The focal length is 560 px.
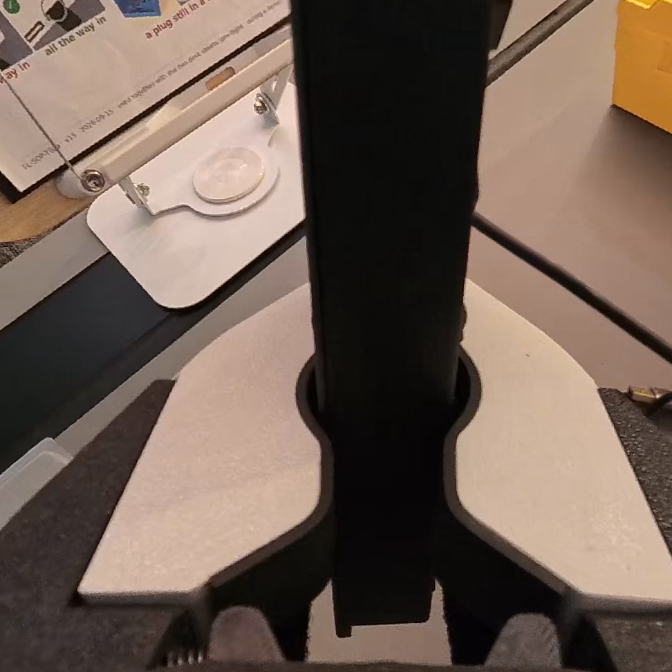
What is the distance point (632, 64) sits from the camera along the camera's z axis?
1.270 feet

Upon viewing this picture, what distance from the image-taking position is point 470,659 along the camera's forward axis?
10.91 inches

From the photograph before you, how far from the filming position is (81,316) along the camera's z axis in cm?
45.0

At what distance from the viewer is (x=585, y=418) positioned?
8.4 cm

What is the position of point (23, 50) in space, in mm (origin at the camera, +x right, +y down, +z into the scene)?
(-148, -138, 283)

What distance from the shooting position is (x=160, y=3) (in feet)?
0.988

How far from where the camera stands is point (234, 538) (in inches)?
2.78

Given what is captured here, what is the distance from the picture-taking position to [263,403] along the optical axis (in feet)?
0.299

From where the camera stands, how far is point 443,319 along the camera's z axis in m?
0.075

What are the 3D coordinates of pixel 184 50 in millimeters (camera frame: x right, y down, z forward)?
(-81, -158, 312)

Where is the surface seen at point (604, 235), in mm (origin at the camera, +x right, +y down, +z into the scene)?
(193, -72, 376)

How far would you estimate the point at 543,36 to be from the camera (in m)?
0.495
